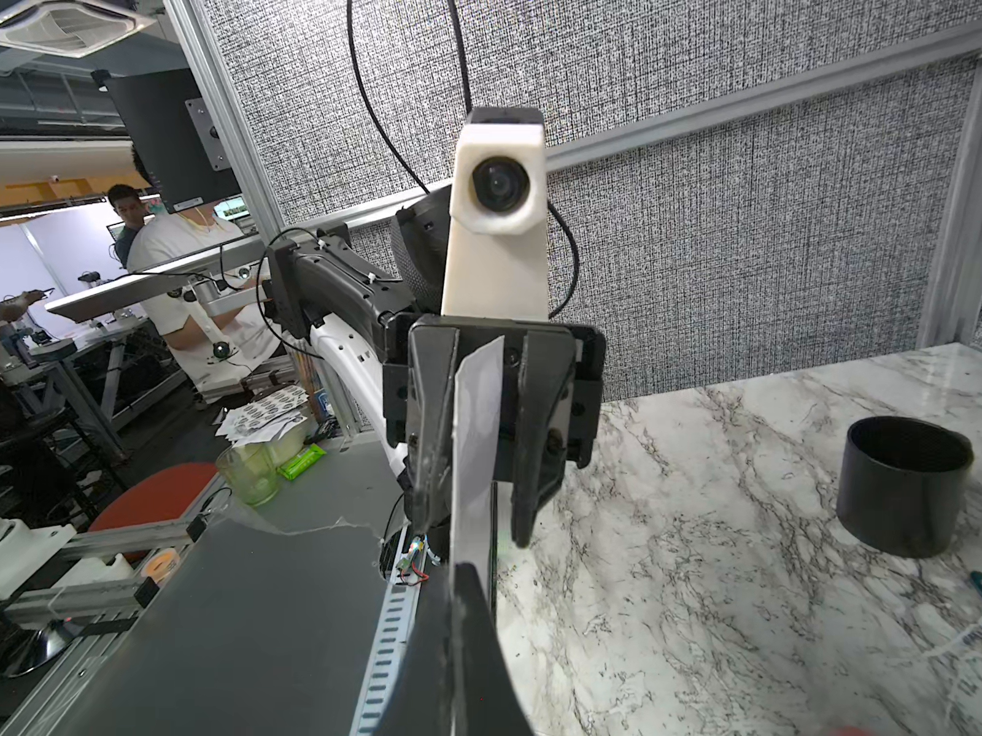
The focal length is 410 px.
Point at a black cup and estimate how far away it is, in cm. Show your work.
Position in the image: (921, 484)
Edges: (881, 550), (917, 420)
Span in the image = √((917 − 881)² + (550 − 420)²) = 135 px
True span ≈ 12.8 cm
Depth = focal length × true span ÷ span in the image = 410 × 12.8 ÷ 135 = 38.9 cm
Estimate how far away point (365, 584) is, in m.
0.55
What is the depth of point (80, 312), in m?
0.73
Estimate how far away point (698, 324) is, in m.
0.74
